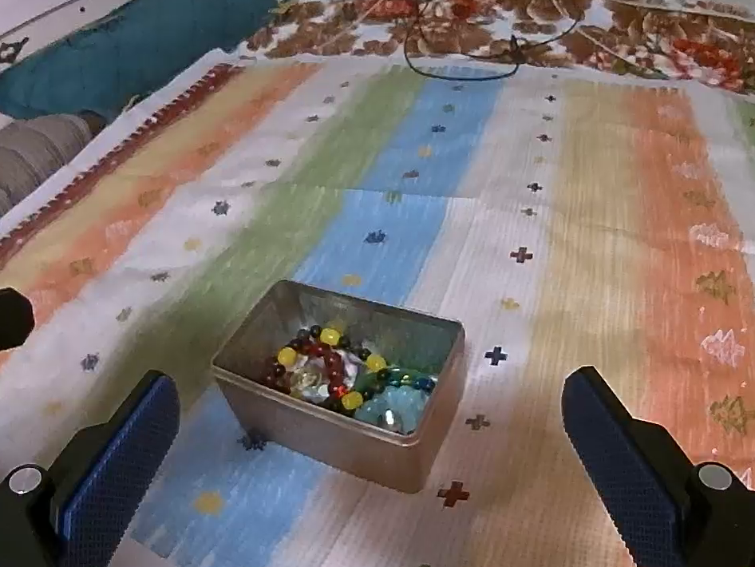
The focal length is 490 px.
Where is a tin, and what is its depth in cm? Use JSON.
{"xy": [333, 446], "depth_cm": 27.9}
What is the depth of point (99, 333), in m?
0.410
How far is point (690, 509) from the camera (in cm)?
6.1
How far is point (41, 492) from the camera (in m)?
0.062
